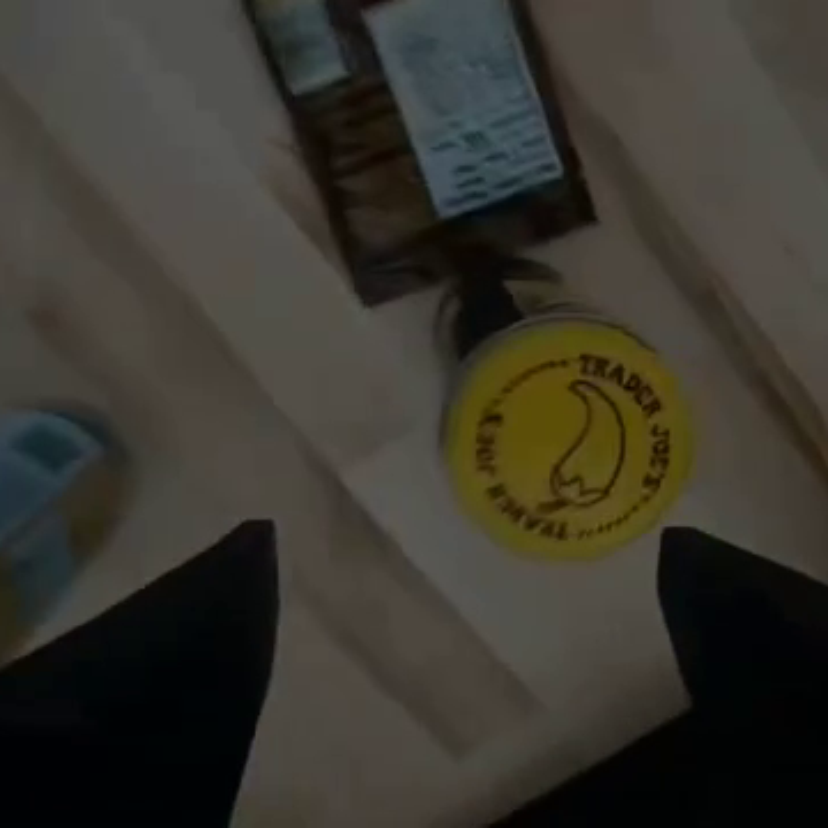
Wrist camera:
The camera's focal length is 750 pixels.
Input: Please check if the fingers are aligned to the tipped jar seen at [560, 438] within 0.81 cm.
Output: no
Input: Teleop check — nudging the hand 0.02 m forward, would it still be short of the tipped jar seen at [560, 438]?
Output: yes
